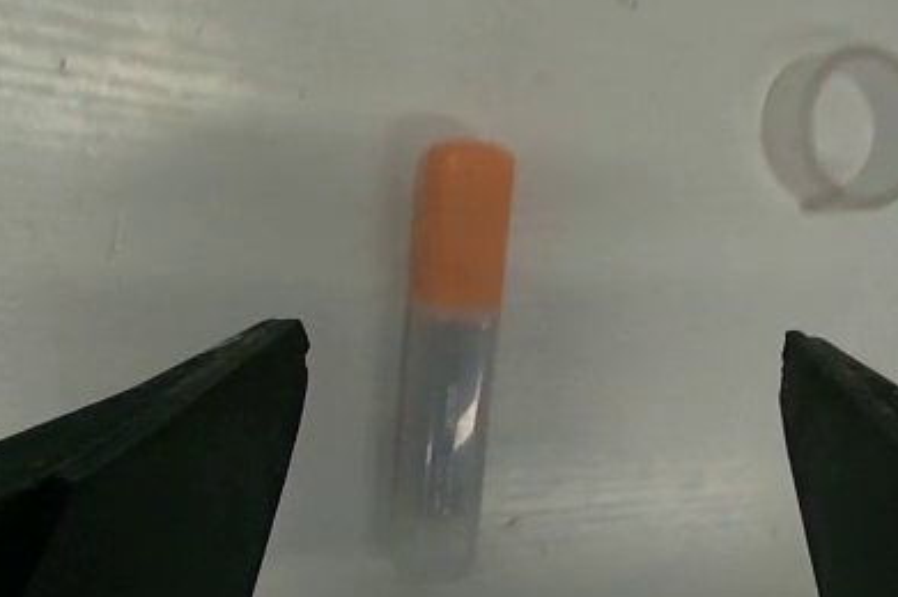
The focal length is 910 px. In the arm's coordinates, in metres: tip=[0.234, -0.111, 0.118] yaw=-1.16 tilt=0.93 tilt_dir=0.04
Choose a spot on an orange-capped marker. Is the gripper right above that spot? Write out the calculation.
Orange-capped marker: at (455, 380)
Spot straight below the gripper: (393, 296)
Gap right in the image ~ 0.017 m
Gap up in the image ~ -0.024 m
Image right, in the arm's axes = (cos(yaw), sin(yaw)) = (cos(-1.16), sin(-1.16)) = (0.399, -0.917)
Image up, in the arm's axes = (-sin(yaw), cos(yaw)) = (0.917, 0.399)
Move = gap right * image right + gap up * image up = 0.017 * (0.399, -0.917) + (-0.024) * (0.917, 0.399) = (-0.015, -0.025) m
Target = tip + move = (0.234, -0.111) + (-0.015, -0.025) = (0.219, -0.136) m
Distance to move = sqrt((-0.015)**2 + (-0.025)**2) = 0.029 m
Lined up (within 0.02 m)? 0.029 >= 0.02, so no
